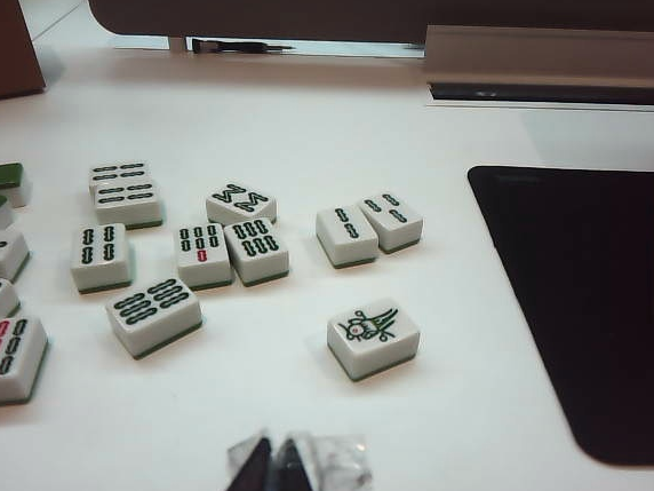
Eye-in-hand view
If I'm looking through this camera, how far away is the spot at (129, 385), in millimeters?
278 mm

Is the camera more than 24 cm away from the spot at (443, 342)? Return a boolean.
true

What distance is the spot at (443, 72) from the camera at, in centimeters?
66.9 cm

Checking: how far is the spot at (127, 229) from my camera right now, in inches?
15.3 in

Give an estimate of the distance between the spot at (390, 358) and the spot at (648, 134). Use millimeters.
436 mm

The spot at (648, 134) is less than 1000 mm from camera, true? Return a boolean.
true

